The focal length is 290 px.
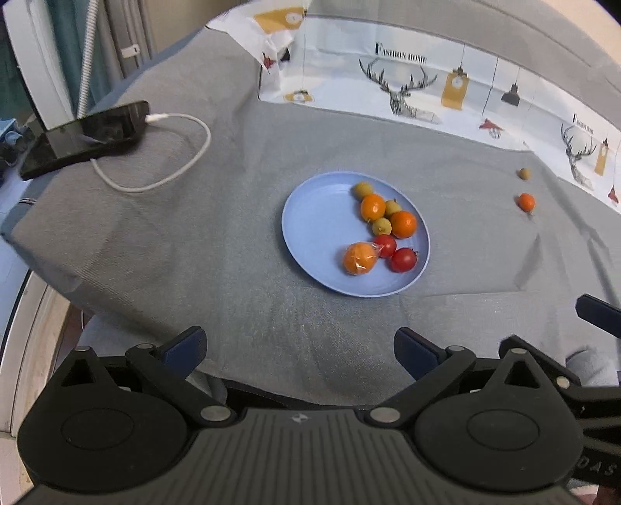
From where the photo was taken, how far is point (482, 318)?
1.051ft

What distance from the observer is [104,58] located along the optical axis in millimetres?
507

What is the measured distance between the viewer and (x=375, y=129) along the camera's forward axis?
0.513 metres

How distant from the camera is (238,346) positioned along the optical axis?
29.7cm

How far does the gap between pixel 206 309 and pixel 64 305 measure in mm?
852

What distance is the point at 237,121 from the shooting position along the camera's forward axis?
0.386m

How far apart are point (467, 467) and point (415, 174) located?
0.487 metres

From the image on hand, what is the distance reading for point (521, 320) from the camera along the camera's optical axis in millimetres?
314

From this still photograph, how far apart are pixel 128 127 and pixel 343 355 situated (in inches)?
12.82

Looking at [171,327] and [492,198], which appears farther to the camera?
[492,198]

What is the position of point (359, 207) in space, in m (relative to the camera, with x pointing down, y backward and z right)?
(-0.073, -0.397, 0.080)

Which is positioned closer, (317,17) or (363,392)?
(363,392)

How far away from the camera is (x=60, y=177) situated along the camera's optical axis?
0.192 m

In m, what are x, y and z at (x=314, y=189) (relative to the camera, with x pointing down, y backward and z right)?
(-0.098, -0.396, 0.017)

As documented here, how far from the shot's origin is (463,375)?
0.076 metres

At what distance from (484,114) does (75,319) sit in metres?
1.357

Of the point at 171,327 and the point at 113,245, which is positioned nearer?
the point at 113,245
